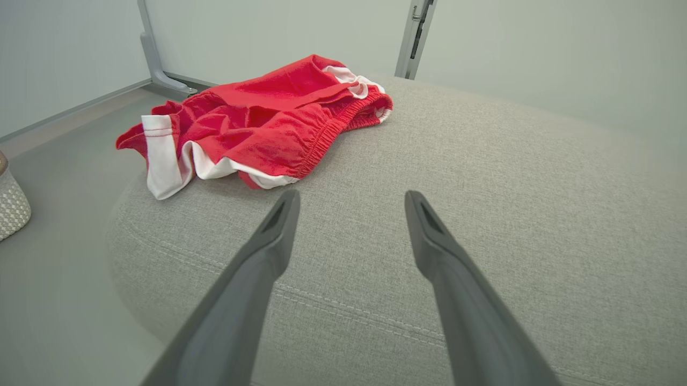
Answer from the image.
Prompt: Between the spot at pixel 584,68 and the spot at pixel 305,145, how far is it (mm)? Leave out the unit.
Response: 822

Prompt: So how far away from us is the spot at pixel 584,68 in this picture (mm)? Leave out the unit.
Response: 646

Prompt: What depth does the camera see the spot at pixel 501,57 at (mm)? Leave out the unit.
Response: 690

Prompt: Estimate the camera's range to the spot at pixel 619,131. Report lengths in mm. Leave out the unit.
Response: 417

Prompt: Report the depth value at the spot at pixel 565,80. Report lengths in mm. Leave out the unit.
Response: 675

